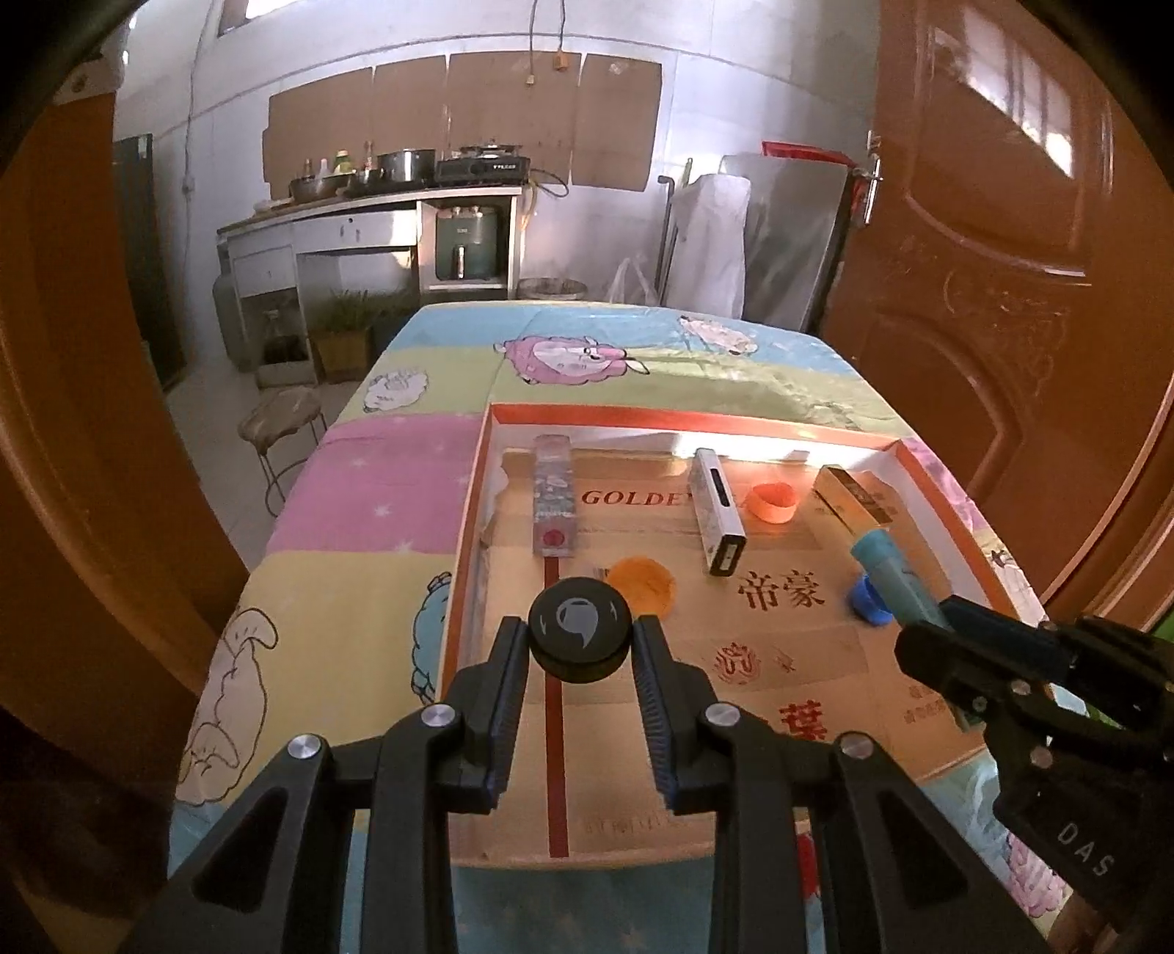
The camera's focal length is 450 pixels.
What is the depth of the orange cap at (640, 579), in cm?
19.4
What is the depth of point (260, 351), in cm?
148.2
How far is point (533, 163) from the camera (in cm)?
146.3
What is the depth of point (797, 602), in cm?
19.9
